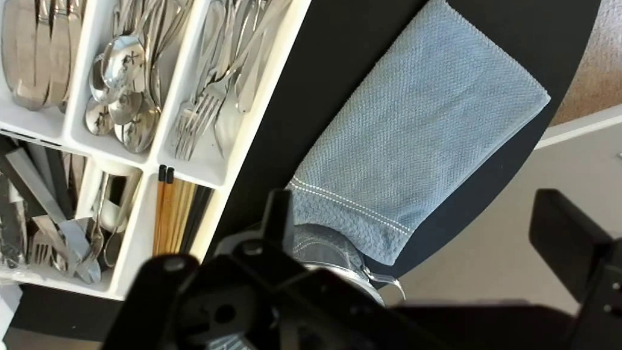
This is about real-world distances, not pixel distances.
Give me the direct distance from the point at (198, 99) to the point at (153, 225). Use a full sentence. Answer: The segment joining the point at (198, 99) and the point at (153, 225) has a length of 18.0 centimeters.
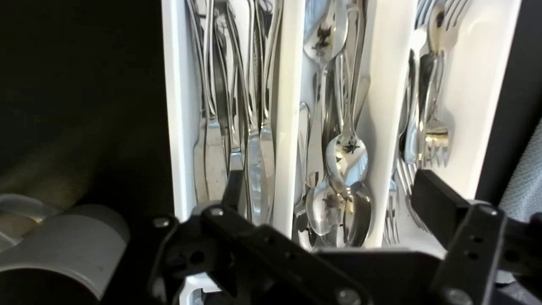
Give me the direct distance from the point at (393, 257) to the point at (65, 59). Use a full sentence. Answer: The segment joining the point at (393, 257) and the point at (65, 59) has a length of 27.4 centimeters.
